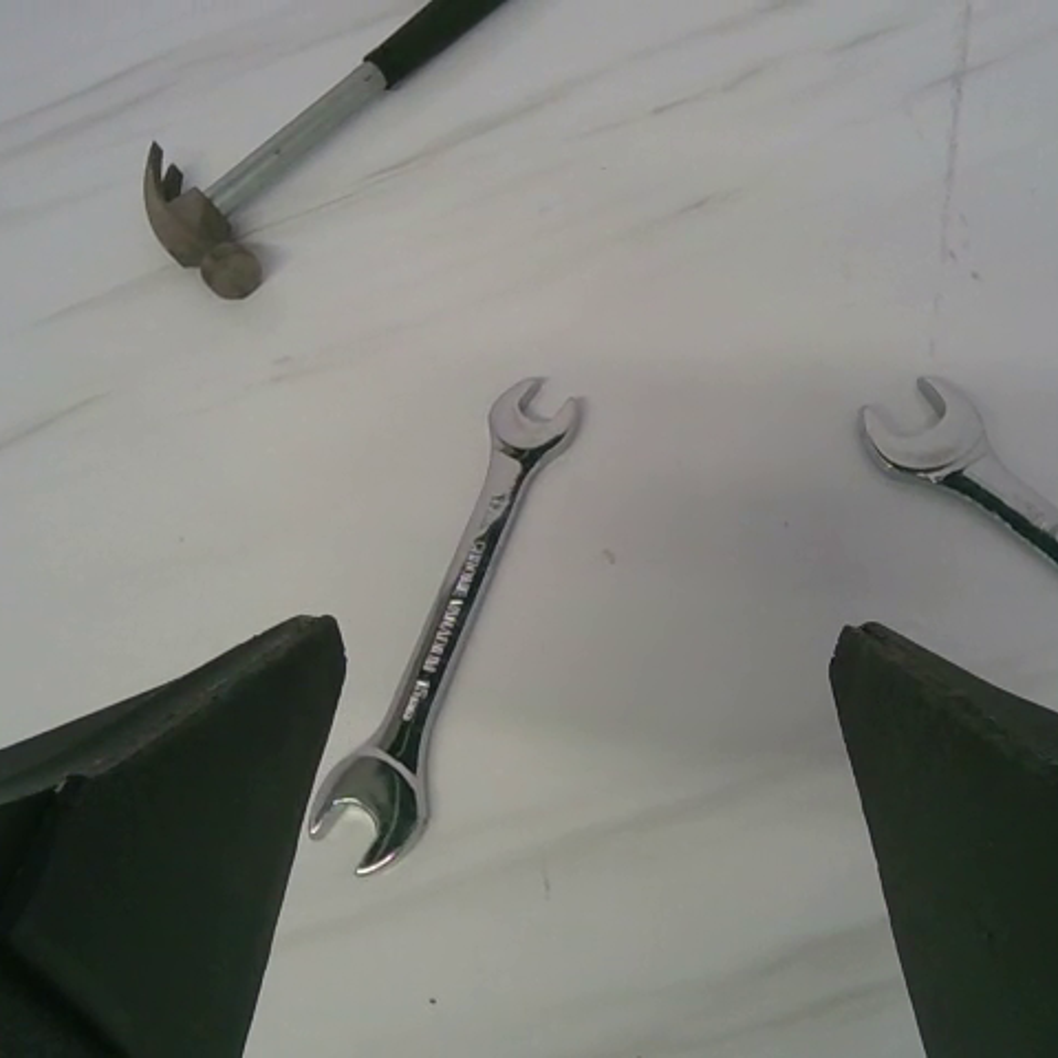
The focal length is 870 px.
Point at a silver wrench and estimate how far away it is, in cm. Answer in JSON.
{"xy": [380, 781], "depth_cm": 24.2}
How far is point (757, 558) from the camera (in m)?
0.257
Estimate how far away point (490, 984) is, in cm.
22.0
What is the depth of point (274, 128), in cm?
36.0
